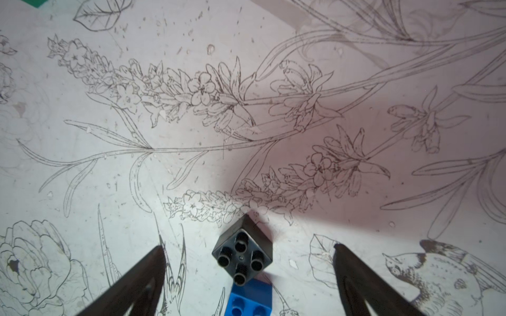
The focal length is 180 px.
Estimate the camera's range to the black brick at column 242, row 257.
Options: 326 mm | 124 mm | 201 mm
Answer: 124 mm
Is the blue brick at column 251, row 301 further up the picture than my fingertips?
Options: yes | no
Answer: no
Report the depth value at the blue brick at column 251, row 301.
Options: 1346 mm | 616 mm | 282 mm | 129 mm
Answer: 129 mm
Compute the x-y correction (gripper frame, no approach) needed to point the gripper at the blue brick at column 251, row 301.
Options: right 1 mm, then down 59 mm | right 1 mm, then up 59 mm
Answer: right 1 mm, then down 59 mm
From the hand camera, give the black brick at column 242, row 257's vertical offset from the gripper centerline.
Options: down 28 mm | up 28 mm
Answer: down 28 mm
